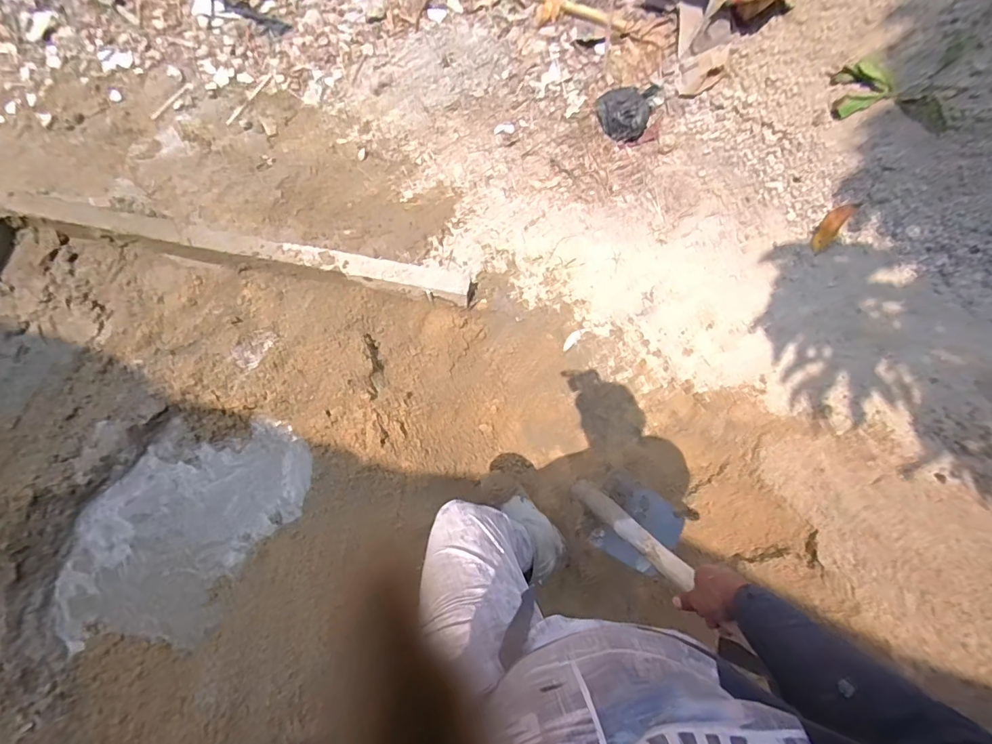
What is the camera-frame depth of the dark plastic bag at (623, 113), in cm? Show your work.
Edges: (594, 105), (656, 105)
Actual size across the line of sight ≈ 21.8 cm
Size in pixels = 656 - 594 = 62 px
Focal length ≈ 480 px
Distance from the camera = focal length · actual size / size in pixels = 480 · 21.8 / 62 = 168.8 cm
